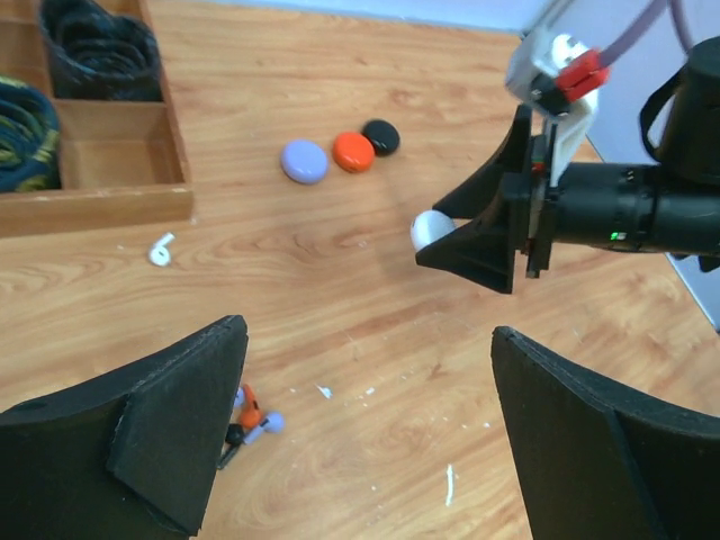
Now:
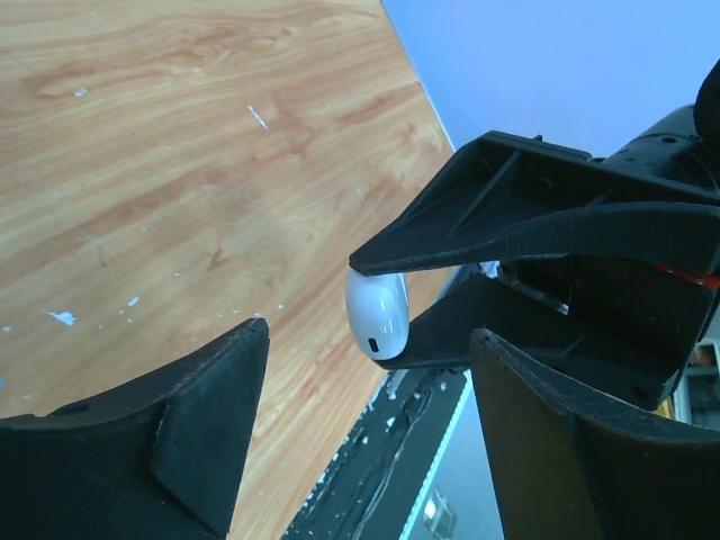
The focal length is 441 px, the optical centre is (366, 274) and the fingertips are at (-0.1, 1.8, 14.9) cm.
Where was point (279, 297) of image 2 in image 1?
[486, 416]
